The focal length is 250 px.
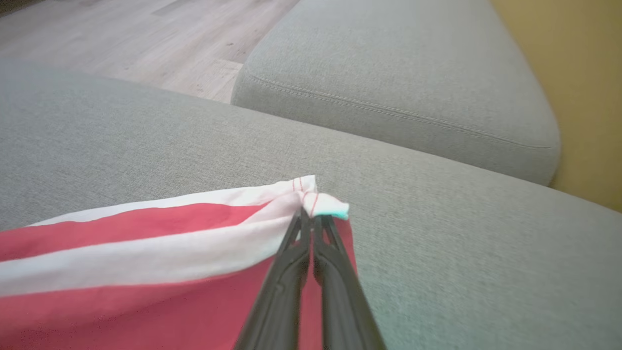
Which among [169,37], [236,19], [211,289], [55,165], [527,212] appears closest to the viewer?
[211,289]

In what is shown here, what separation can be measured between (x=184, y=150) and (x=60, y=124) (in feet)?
0.45

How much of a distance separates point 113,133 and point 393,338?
288 mm

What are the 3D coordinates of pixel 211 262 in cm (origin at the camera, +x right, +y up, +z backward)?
(-5.2, -4.6, -12.3)

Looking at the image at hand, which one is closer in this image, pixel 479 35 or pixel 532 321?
pixel 532 321

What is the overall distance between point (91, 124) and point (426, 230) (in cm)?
32.4

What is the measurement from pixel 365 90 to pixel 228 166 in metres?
0.26

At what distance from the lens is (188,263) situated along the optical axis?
122 mm

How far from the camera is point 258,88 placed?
405 mm

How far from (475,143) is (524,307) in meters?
0.26

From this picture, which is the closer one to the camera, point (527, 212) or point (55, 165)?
point (55, 165)

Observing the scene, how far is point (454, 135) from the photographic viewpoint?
0.36 m

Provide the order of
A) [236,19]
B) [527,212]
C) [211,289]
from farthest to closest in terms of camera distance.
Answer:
1. [236,19]
2. [527,212]
3. [211,289]

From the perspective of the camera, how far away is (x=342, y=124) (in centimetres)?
39.0

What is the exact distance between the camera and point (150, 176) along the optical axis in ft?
0.65

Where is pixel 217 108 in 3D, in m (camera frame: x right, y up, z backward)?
(-0.106, 0.075, -0.283)

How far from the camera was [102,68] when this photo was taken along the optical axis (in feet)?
3.28

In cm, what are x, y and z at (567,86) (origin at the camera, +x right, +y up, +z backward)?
(45.7, 16.0, -43.1)

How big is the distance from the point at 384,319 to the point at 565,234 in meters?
0.20

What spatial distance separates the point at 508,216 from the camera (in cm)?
21.2

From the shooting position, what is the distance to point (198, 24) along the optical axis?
52.12 inches

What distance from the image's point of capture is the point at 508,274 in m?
0.17

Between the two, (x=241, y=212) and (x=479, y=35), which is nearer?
(x=241, y=212)
